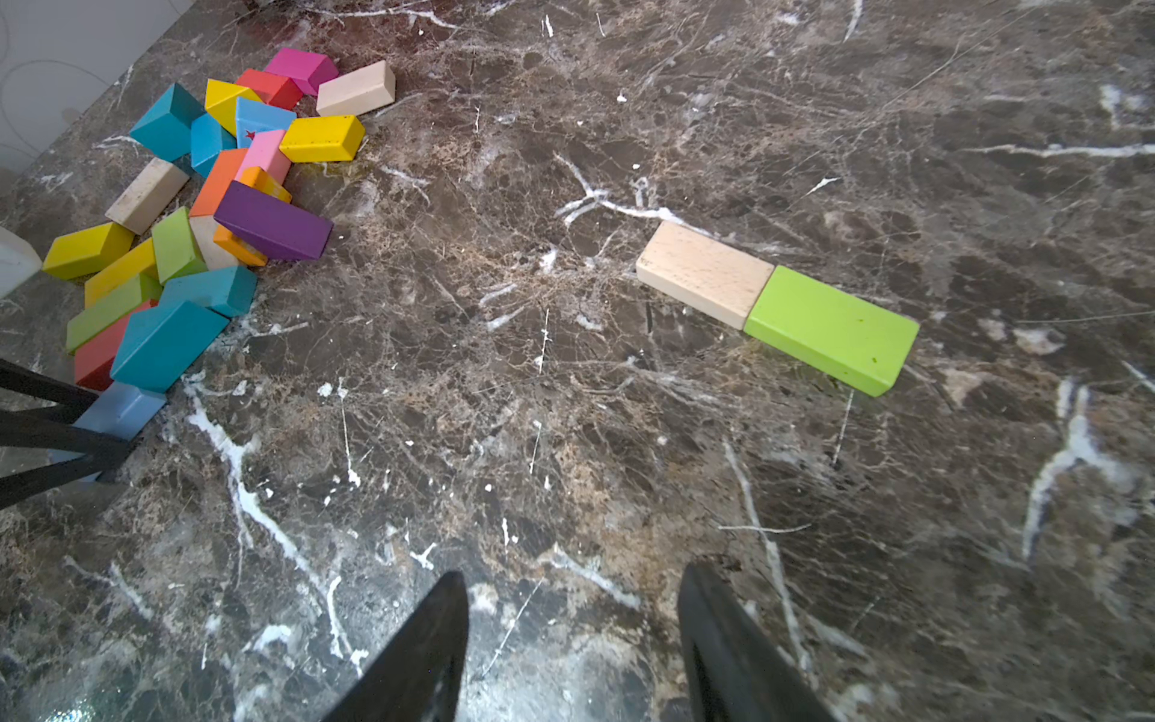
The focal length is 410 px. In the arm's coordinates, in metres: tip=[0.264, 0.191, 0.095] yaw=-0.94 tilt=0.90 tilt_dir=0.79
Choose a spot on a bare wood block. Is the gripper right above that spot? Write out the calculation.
Bare wood block: pixel (692, 266)
Going straight down, the gripper lands at: (617, 572)
Gap right in the image ≈ 0.043 m
Gap up in the image ≈ 0.126 m
Image right, in the arm's axes = (cos(yaw), sin(yaw)) = (cos(-0.94), sin(-0.94)) = (0.590, -0.808)
Image up, in the arm's axes = (-sin(yaw), cos(yaw)) = (0.808, 0.590)
Move = gap right × image right + gap up × image up = 0.043 × (0.590, -0.808) + 0.126 × (0.808, 0.590) = (0.127, 0.040) m
Target = tip + move = (0.264, 0.191) + (0.127, 0.040) = (0.391, 0.231) m
Distance to move = √(0.127² + 0.040²) = 0.133 m
Lined up (within 0.02 m)? 0.133 ≥ 0.02, so no
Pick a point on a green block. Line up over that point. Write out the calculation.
Green block: pixel (836, 332)
Going straight down, the gripper lands at: (617, 572)
Gap right in the image ≈ 0.098 m
Gap up in the image ≈ 0.087 m
Image right, in the arm's axes = (cos(yaw), sin(yaw)) = (cos(-0.94), sin(-0.94)) = (0.590, -0.808)
Image up, in the arm's axes = (-sin(yaw), cos(yaw)) = (0.808, 0.590)
Move = gap right × image right + gap up × image up = 0.098 × (0.590, -0.808) + 0.087 × (0.808, 0.590) = (0.128, -0.028) m
Target = tip + move = (0.264, 0.191) + (0.128, -0.028) = (0.392, 0.163) m
Distance to move = √(0.128² + (-0.028)²) = 0.131 m
Lined up to begin with (within 0.02 m)? 0.131 ≥ 0.02, so no
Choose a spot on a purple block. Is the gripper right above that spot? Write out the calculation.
Purple block: pixel (278, 227)
Going straight down, the gripper lands at: (617, 572)
Gap right in the image ≈ -0.214 m
Gap up in the image ≈ 0.187 m
Image right, in the arm's axes = (cos(yaw), sin(yaw)) = (cos(-0.94), sin(-0.94)) = (0.590, -0.808)
Image up, in the arm's axes = (-sin(yaw), cos(yaw)) = (0.808, 0.590)
Move = gap right × image right + gap up × image up = -0.214 × (0.590, -0.808) + 0.187 × (0.808, 0.590) = (0.025, 0.283) m
Target = tip + move = (0.264, 0.191) + (0.025, 0.283) = (0.289, 0.474) m
Distance to move = √(0.025² + 0.283²) = 0.284 m
Lined up (within 0.02 m)? 0.284 ≥ 0.02, so no
